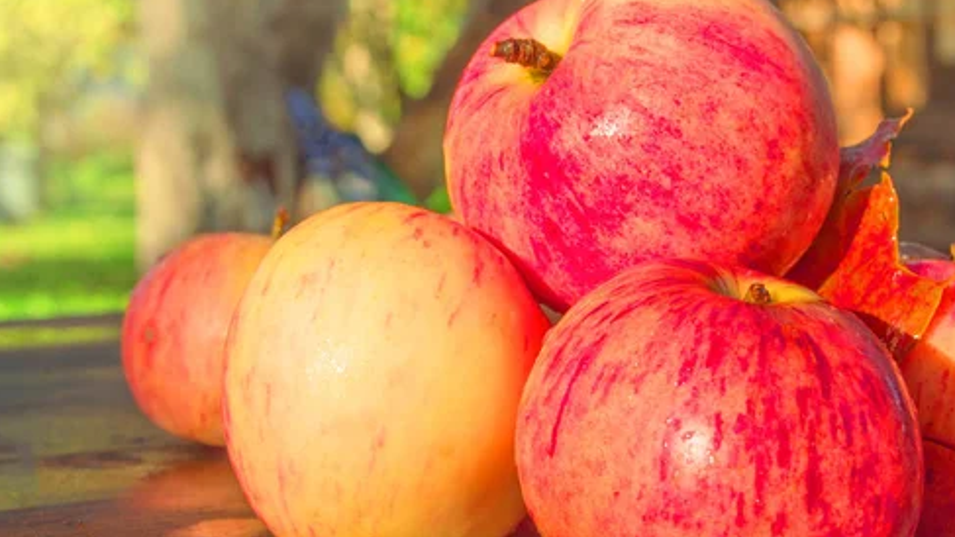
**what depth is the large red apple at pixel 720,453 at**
Its depth is about 40.6 centimeters.

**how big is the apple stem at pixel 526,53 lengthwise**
I'd guess 1.4 centimeters.

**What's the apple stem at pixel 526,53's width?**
Roughly 0.6 centimeters.

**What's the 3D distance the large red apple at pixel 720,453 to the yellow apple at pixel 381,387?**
Somewhere around 7.9 centimeters.

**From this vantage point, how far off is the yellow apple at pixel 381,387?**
45.4 centimeters.

